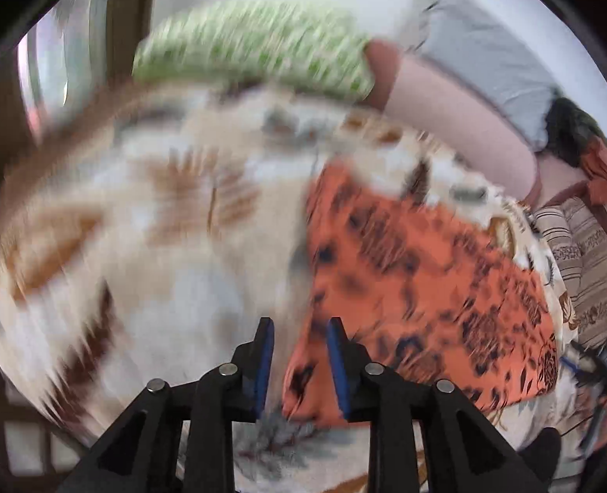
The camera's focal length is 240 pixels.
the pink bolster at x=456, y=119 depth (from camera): 51 centimeters
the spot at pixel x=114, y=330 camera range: 13 centimeters
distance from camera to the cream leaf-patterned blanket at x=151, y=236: 18 centimeters
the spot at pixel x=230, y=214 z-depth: 22 centimeters
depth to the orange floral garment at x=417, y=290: 21 centimeters
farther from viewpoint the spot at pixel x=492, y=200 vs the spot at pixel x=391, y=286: The spot at pixel x=492, y=200
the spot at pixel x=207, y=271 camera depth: 17 centimeters
